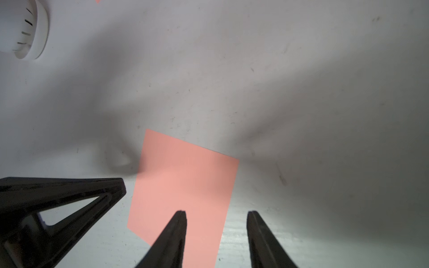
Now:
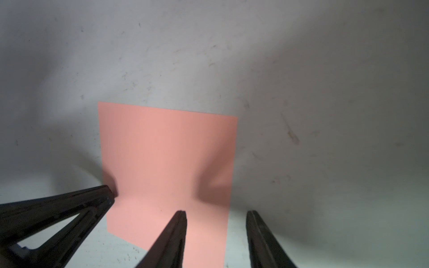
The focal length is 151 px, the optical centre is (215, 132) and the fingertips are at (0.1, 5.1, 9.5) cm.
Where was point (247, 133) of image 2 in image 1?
[250, 172]
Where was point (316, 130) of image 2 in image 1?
[298, 178]
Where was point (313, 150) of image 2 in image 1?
[295, 191]
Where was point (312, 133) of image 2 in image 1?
[296, 179]
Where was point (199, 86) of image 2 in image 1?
[223, 135]
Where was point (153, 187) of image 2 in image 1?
[170, 199]
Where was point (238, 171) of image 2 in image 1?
[236, 197]
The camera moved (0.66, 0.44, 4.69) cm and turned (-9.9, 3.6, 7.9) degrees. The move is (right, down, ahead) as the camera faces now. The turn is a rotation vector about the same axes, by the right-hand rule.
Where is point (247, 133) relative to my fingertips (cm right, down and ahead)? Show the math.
In image 1: (250, 172)
Lens distortion: small
With the camera's turn undone = (250, 172) rotated by (9.9, -3.6, -7.9) degrees = (243, 140)
Parallax in y = 140 − 133 = 7 px, too small to triangulate
Depth by eye ≈ 9.1 cm
Right of the camera = (x − centre x) × depth ÷ focal length = (247 − 215) × 9.1 ÷ 151 = 1.9 cm
Down from the camera = (y − centre y) × depth ÷ focal length = (133 − 132) × 9.1 ÷ 151 = 0.1 cm
From the fingertips = (right, down, depth) − fingertips = (1.9, 0.1, 9.1) − (0.1, 5.1, 9.5) = (1.8, -5.0, -0.4) cm
Would closing now pinch that exact spot? no
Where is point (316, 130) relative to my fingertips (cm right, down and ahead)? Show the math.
In image 1: (298, 178)
Lens distortion: small
With the camera's turn undone = (298, 178) rotated by (9.9, -3.6, -7.9) degrees = (287, 139)
Parallax in x = 287 − 316 = -29 px
Pixels from centre = 287 − 215 = 72 px
Depth = (focal length × move right − pixels from centre × move ahead) ÷ parallax = (151 × 0.66 − 72 × 4.69) ÷ (-29) = (99.66 − 337.68) ÷ (-29) = -238.02 ÷ (-29) = 8.2 cm
Right of the camera = (x − centre x) × depth ÷ focal length = (316 − 215) × 8.2 ÷ 151 = 5.5 cm
Down from the camera = (y − centre y) × depth ÷ focal length = (130 − 132) × 8.2 ÷ 151 = -0.1 cm
From the fingertips = (right, down, depth) − fingertips = (5.5, -0.1, 8.2) − (0.1, 5.1, 9.5) = (5.4, -5.2, -1.3) cm
Would closing now pinch that exact spot? no
